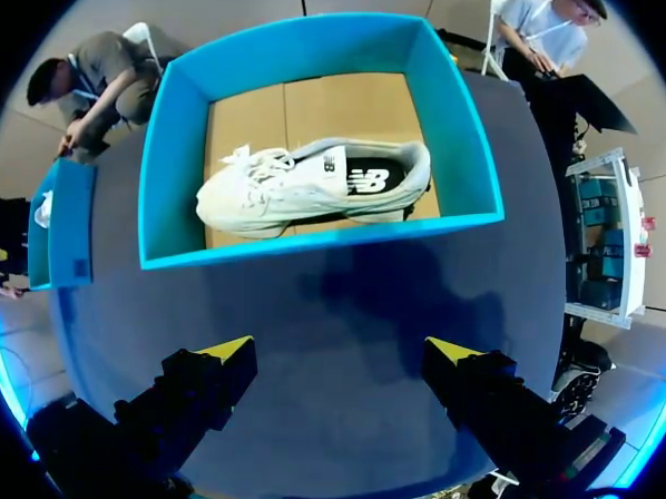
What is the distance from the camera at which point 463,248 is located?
31.5 cm

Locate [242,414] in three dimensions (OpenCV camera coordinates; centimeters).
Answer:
(-16.6, 29.5, 32.2)

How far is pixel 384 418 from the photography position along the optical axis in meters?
0.31

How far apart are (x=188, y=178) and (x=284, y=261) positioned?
0.19 meters

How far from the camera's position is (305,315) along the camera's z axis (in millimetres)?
321

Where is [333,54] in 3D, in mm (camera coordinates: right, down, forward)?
(-2, -302, 269)

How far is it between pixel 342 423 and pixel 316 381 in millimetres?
99

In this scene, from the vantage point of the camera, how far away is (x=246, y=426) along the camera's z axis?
1.052 ft

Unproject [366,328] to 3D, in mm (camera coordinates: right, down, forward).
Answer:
(48, 111, 318)

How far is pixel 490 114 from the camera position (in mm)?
319

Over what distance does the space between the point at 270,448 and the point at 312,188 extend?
461 millimetres

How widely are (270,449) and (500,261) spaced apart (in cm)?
54.2

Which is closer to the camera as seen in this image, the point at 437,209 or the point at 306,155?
the point at 306,155

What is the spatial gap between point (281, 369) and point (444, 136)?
40.5cm

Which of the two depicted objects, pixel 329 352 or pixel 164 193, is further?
pixel 329 352

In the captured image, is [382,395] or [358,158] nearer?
[358,158]

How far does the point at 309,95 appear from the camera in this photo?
1.064 feet

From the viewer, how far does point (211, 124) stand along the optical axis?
328 mm

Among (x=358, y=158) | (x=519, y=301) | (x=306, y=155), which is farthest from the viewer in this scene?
(x=519, y=301)

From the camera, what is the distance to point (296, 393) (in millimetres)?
319

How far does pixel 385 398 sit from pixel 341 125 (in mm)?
433

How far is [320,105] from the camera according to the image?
1.061ft

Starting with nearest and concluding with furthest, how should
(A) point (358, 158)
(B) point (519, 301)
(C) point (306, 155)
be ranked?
(C) point (306, 155)
(A) point (358, 158)
(B) point (519, 301)
